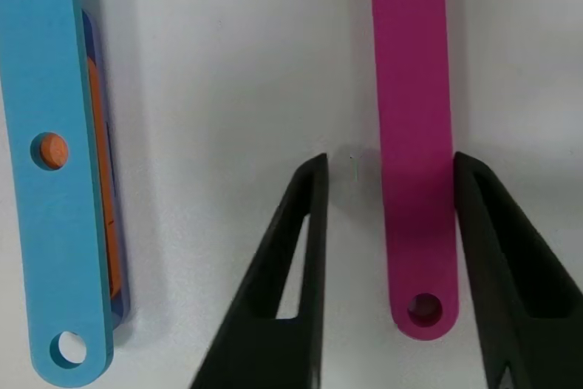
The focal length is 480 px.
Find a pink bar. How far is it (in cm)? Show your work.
Position in the image: (411, 69)
Opposite edges: (379, 132), (451, 128)
Apparent size = √((451 - 379)² + (132 - 128)²) = 72 px
Real size ≈ 1.7 cm
Distance = focal length · real size / apparent size = 480 · 1.7 / 72 = 11.3 cm
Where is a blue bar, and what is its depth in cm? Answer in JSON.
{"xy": [50, 143], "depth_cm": 11.9}
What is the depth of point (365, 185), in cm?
12.7
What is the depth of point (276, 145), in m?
0.127
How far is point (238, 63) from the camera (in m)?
0.125
